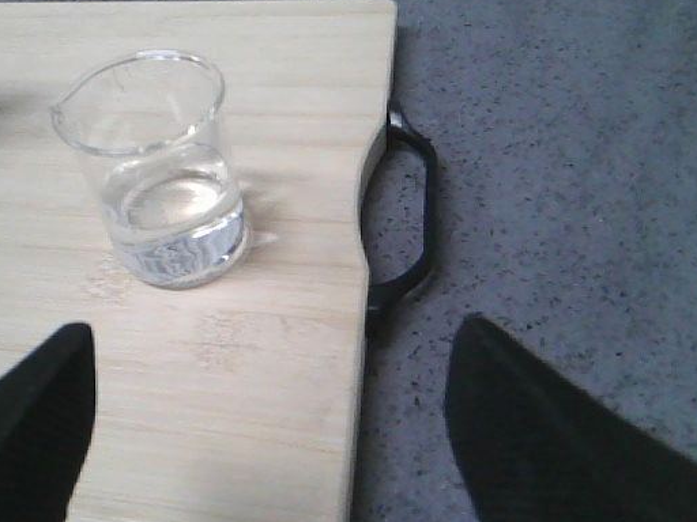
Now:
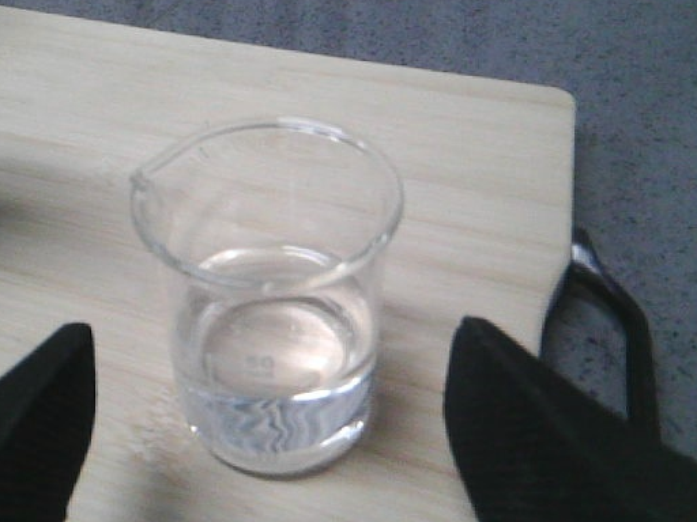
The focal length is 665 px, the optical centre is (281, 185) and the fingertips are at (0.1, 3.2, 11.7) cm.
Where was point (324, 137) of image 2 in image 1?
[170, 60]
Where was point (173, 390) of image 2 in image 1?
[114, 254]
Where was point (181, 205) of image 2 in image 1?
[89, 122]
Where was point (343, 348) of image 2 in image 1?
[218, 197]
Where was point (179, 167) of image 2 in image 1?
[81, 97]
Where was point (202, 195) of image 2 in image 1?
[102, 113]
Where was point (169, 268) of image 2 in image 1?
[89, 154]
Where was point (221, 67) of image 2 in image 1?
[117, 24]
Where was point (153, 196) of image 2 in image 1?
[68, 117]
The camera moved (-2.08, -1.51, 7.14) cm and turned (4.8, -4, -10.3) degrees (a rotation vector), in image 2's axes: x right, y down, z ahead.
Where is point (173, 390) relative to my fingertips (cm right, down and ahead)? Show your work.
In image 1: (114, 254)
Lens distortion: small
Corrected for the turn = (114, 254) rotated by (-4.8, 4, 10.3) degrees = (146, 282)
Disparity in y = 282 - 390 = -108 px
Pixels from centre = 282 - 185 = 97 px
Depth = (focal length × move down - pixels from centre × move ahead) / disparity = (665 × (-1.51) - 97 × 7.14) / (-108) = (-1004.15 - 692.58) / (-108) = -1696.73 / (-108) = 15.7 cm
Right of the camera = (x - centre x) × depth / focal length = (173 - 281) × 15.7 / 665 = -2.5 cm
Down from the camera = (y - centre y) × depth / focal length = (390 - 185) × 15.7 / 665 = 4.8 cm
Offset = (right, down, depth) - fingertips = (-2.5, 4.8, 15.7) - (0.1, 3.2, 11.7) = (-2.6, 1.6, 4.0) cm
Would closing now pinch that exact spot? no
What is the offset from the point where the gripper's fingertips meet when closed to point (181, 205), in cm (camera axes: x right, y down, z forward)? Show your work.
In image 1: (89, 122)
Lens distortion: small
Corrected for the turn = (89, 122) rotated by (-4.8, 4, 10.3) degrees = (148, 150)
Disparity in y = 150 - 205 = -55 px
Pixels from centre = 150 - 185 = -35 px
Depth = (focal length × move down - pixels from centre × move ahead) / disparity = (665 × (-1.51) - (-35) × 7.14) / (-55) = (-1004.15 - (-249.9)) / (-55) = -754.25 / (-55) = 13.7 cm
Right of the camera = (x - centre x) × depth / focal length = (181 - 281) × 13.7 / 665 = -2.1 cm
Down from the camera = (y - centre y) × depth / focal length = (205 - 185) × 13.7 / 665 = 0.4 cm
Offset = (right, down, depth) - fingertips = (-2.1, 0.4, 13.7) - (0.1, 3.2, 11.7) = (-2.2, -2.8, 2.0) cm
Would closing now pinch that exact spot? no
